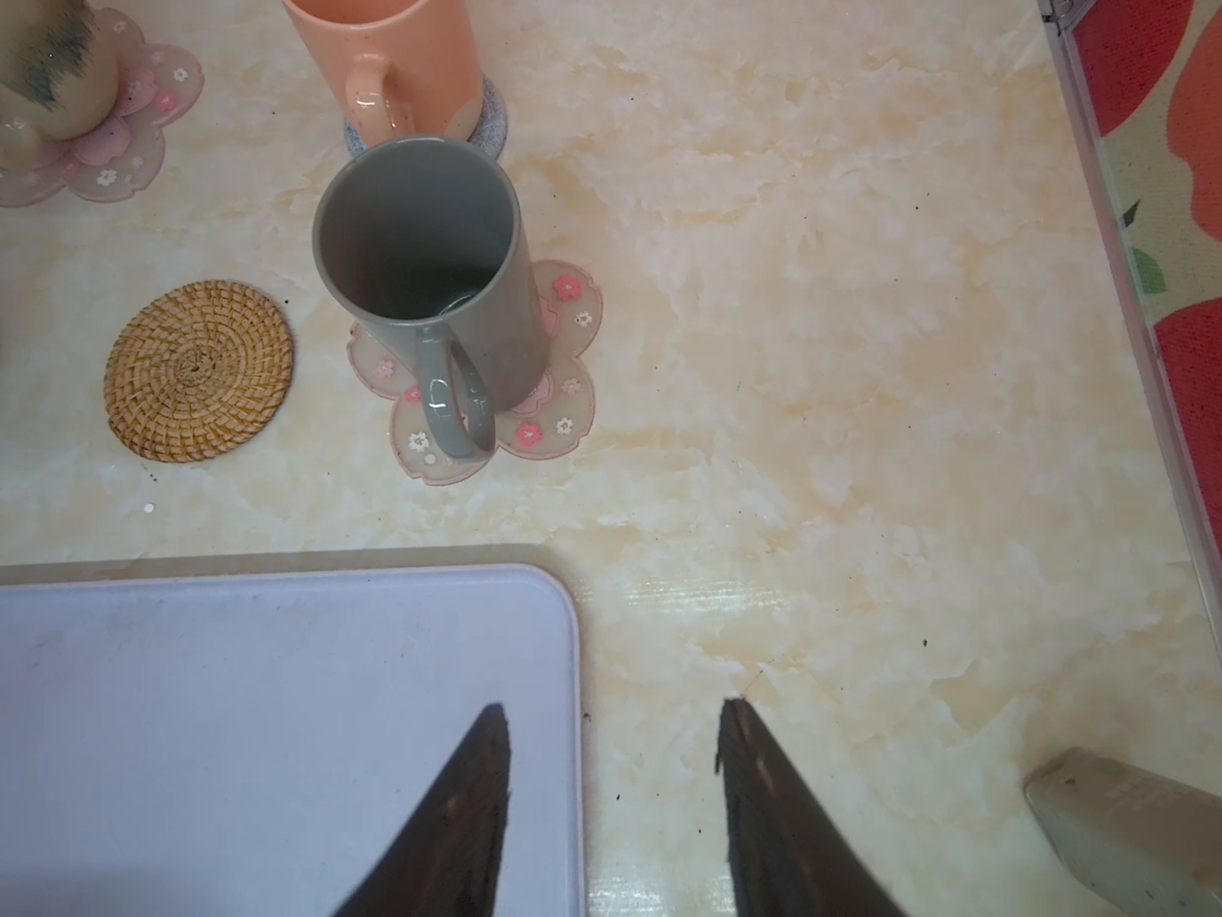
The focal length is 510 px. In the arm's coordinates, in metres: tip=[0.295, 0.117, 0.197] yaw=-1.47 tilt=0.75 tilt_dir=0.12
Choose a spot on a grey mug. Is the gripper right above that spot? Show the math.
Grey mug: pixel (420, 246)
Spot straight below the gripper: (614, 643)
Offset right in the image ~ -0.096 m
Offset up in the image ~ 0.179 m
Image right, in the arm's axes = (cos(yaw), sin(yaw)) = (cos(-1.47), sin(-1.47)) = (0.101, -0.995)
Image up, in the arm's axes = (-sin(yaw), cos(yaw)) = (0.995, 0.101)
Move = offset right * image right + offset up * image up = -0.096 * (0.101, -0.995) + 0.179 * (0.995, 0.101) = (0.168, 0.114) m
Goal = tip + move = (0.295, 0.117) + (0.168, 0.114) = (0.463, 0.231) m
Distance to move = sqrt(0.168**2 + 0.114**2) = 0.203 m
Lined up (within 0.02 m)? 0.203 >= 0.02, so no
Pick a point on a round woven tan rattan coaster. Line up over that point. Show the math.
Round woven tan rattan coaster: pixel (196, 383)
Spot straight below the gripper: (614, 643)
Offset right in the image ~ -0.247 m
Offset up in the image ~ 0.136 m
Image right, in the arm's axes = (cos(yaw), sin(yaw)) = (cos(-1.47), sin(-1.47)) = (0.101, -0.995)
Image up, in the arm's axes = (-sin(yaw), cos(yaw)) = (0.995, 0.101)
Move = offset right * image right + offset up * image up = -0.247 * (0.101, -0.995) + 0.136 * (0.995, 0.101) = (0.110, 0.260) m
Goal = tip + move = (0.295, 0.117) + (0.110, 0.260) = (0.405, 0.377) m
Distance to move = sqrt(0.110**2 + 0.260**2) = 0.282 m
Lined up before moving (within 0.02 m)? 0.282 >= 0.02, so no
